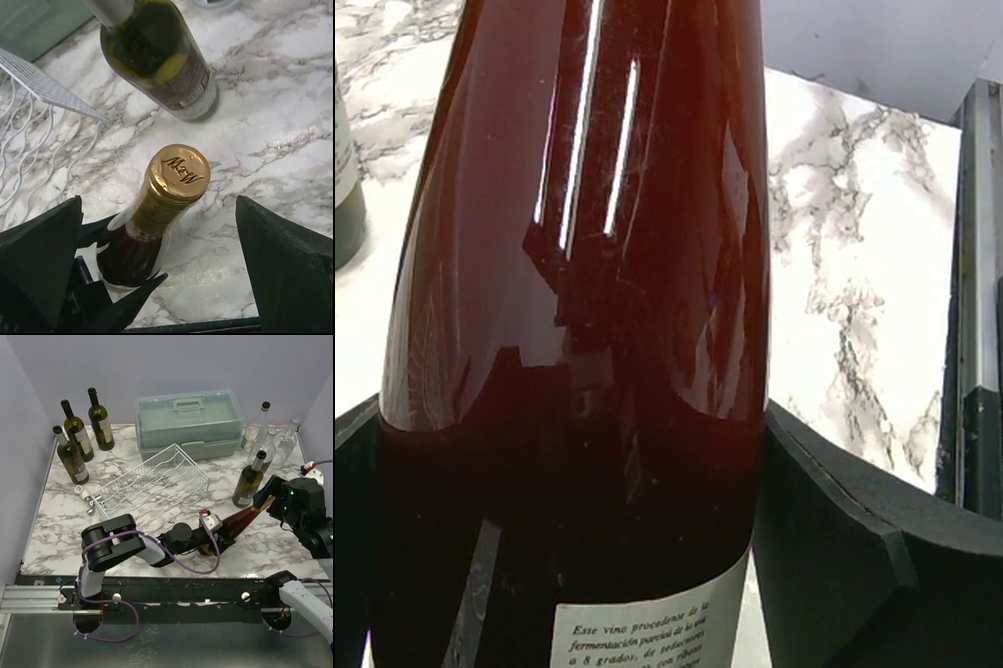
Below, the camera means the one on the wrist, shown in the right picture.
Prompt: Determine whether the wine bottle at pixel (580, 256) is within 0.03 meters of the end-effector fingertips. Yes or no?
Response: No

